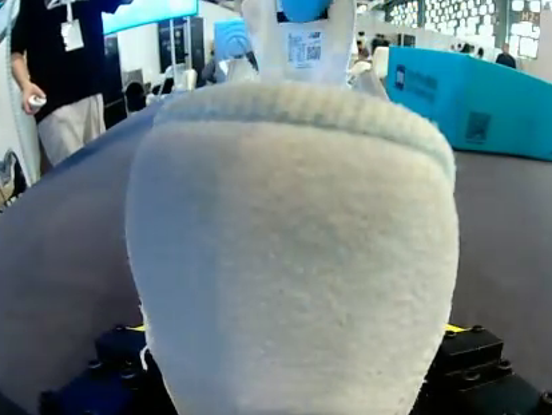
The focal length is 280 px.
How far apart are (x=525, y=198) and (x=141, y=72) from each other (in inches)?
157.58

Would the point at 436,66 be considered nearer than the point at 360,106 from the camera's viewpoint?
No

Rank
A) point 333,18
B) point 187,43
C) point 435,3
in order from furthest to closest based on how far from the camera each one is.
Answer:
point 435,3 > point 187,43 > point 333,18

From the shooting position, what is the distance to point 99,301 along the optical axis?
5.93 inches

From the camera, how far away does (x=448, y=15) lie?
4.456 m

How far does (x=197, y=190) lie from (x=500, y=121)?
17.57 inches

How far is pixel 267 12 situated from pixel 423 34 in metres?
6.659

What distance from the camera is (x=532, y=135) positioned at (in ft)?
0.999

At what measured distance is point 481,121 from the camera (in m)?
0.310

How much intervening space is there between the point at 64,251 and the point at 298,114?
247 mm

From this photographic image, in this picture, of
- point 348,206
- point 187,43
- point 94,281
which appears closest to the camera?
point 348,206

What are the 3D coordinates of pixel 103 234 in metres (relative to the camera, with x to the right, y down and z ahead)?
(-0.150, 0.023, 0.211)

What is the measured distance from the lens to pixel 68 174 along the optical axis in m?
0.339

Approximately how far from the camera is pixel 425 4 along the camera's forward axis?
192.23 inches

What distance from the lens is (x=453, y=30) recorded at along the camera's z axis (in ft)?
14.762

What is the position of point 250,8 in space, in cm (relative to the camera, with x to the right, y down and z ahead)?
(-1.9, -12.6, 14.7)

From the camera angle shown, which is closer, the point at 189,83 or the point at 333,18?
the point at 333,18

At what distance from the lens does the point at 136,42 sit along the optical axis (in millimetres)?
3117

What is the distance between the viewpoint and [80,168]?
1.156 ft

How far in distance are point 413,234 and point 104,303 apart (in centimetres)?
18.1

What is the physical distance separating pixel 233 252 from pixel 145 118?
2.086 feet

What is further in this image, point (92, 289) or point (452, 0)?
point (452, 0)

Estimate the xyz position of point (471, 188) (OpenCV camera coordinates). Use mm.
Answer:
(208, -22, 249)
